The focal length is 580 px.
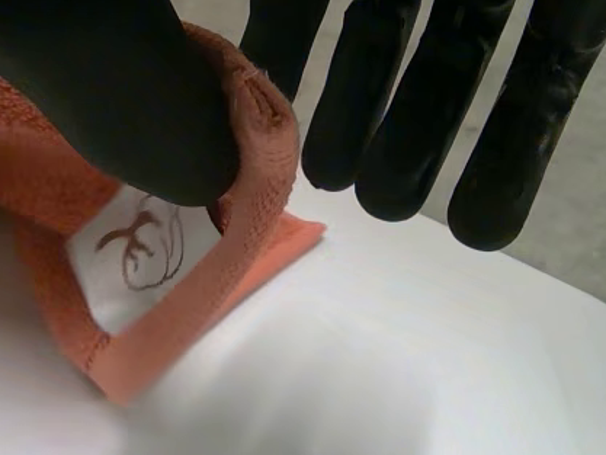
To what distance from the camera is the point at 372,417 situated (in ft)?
0.809

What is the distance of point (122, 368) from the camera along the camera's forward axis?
179mm

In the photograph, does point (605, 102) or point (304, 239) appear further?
point (605, 102)

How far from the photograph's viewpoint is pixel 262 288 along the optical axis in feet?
1.027

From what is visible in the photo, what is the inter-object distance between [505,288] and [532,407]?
201 mm

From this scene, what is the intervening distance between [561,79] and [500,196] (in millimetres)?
26

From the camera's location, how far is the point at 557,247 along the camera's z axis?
0.630 metres

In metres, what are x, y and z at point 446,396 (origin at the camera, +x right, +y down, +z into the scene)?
(0.073, 0.086, 0.290)

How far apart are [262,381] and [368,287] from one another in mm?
157

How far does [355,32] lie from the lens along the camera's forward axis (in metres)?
0.138

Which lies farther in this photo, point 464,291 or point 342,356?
point 464,291

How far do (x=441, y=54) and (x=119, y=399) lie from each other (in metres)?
0.143

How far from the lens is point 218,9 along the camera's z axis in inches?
25.99

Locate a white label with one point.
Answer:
(132,247)

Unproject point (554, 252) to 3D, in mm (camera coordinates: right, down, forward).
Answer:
(279, 28, 631)

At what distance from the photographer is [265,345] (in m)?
0.263

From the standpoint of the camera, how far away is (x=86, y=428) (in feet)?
0.576

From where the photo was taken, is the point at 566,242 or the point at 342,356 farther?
the point at 566,242
